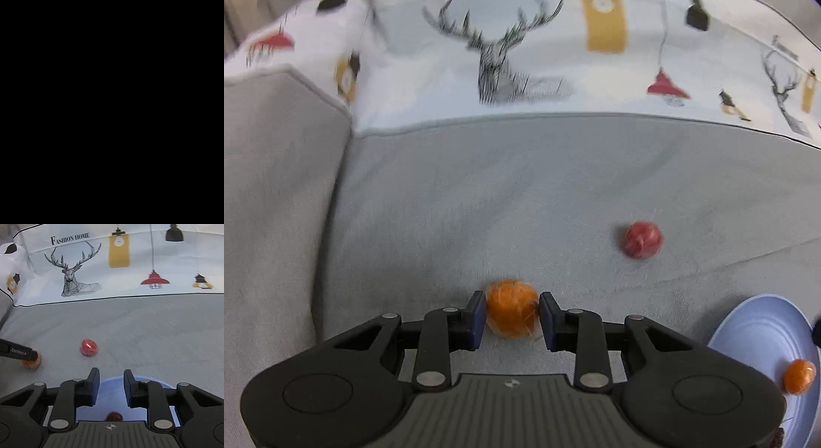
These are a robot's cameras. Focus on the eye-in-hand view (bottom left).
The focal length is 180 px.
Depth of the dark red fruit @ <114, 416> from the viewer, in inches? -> around 8.9 in
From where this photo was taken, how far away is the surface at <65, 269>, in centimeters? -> around 53.3 cm
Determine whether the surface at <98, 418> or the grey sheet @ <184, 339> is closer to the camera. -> the surface at <98, 418>
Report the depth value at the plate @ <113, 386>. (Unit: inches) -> around 10.2 in
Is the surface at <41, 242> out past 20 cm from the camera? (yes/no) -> yes
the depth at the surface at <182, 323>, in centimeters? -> around 35.1 cm
